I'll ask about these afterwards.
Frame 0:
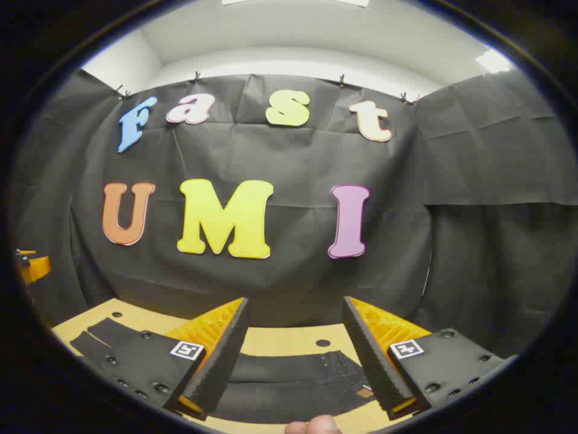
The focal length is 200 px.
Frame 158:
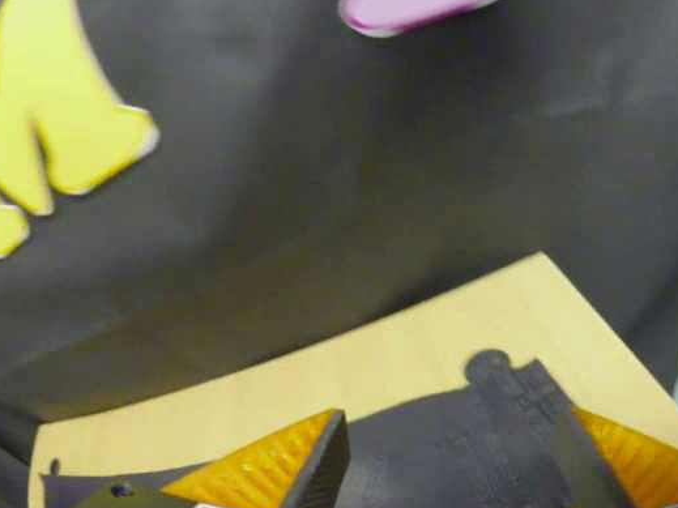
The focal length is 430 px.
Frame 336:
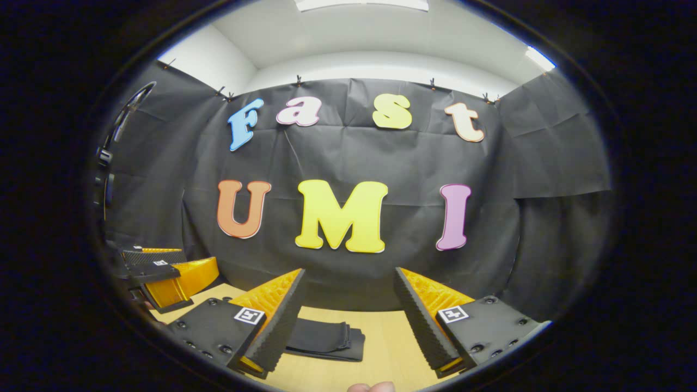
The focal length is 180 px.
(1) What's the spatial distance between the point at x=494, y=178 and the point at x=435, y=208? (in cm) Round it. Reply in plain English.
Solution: That's roughly 34 cm.
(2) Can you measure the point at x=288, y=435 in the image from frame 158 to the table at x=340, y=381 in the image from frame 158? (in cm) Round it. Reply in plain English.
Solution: Approximately 34 cm.
